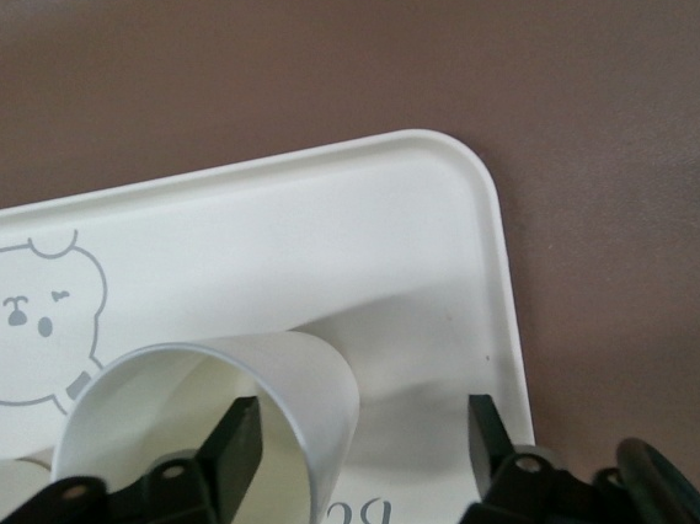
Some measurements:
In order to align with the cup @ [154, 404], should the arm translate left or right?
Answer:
left
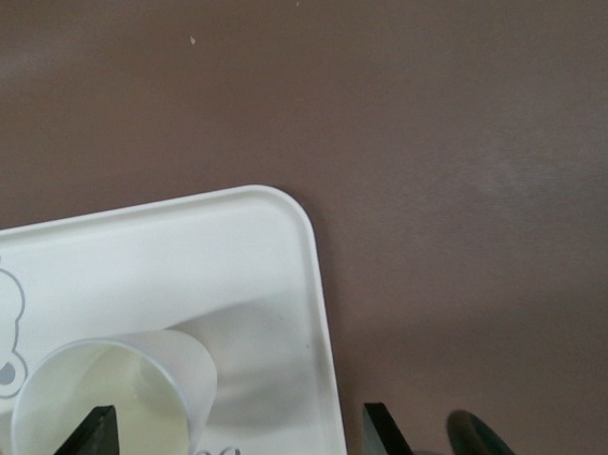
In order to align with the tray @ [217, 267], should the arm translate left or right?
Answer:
left
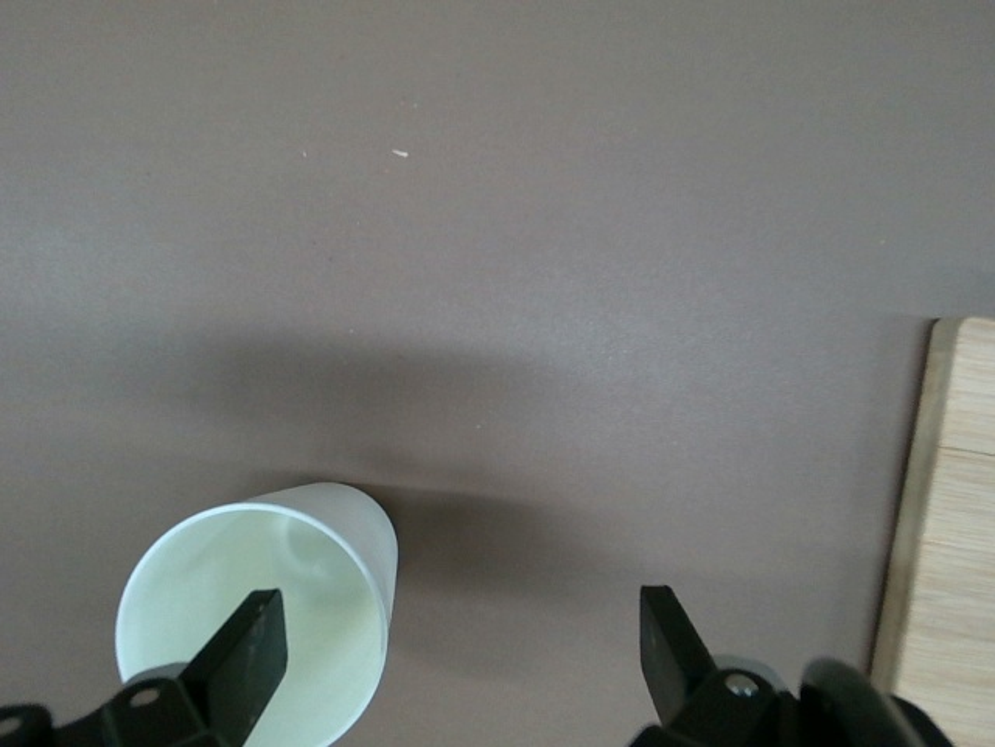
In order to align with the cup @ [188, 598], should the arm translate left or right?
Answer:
left
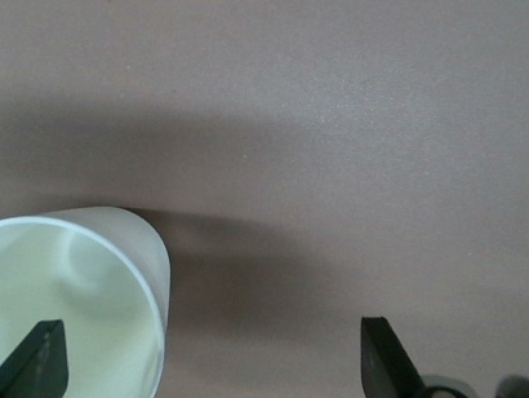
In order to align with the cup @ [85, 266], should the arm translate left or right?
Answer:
left
